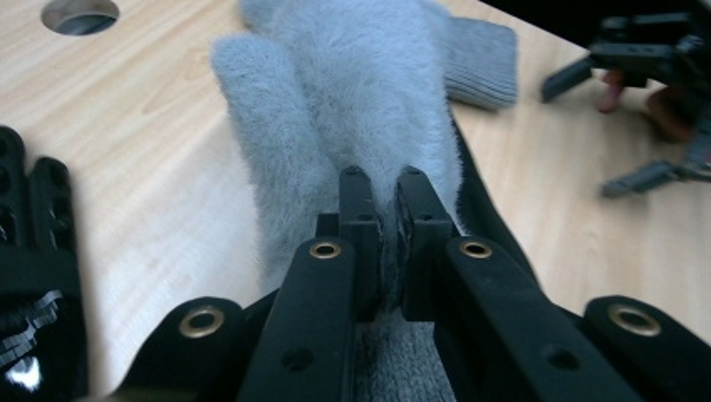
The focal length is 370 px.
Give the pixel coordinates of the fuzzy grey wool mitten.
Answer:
(336,101)

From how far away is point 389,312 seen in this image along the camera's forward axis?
0.10 metres

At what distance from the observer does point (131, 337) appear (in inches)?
6.70

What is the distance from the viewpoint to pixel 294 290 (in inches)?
2.49

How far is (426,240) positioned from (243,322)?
1.70 inches

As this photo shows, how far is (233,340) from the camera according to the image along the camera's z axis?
56 millimetres

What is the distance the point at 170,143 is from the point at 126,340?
117mm

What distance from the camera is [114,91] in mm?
239

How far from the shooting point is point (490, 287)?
6.3 centimetres

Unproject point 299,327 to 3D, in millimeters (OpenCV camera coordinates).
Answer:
(-9, 19, 55)

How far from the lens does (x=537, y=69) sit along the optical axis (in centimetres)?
33.2

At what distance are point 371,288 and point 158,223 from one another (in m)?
0.16

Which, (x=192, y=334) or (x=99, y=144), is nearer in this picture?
(x=192, y=334)

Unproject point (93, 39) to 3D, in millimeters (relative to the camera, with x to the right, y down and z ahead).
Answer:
(-188, -116, 259)

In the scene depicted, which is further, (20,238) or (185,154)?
(185,154)

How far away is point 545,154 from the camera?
0.910 ft

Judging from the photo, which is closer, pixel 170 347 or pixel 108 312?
pixel 170 347

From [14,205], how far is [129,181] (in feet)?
0.17
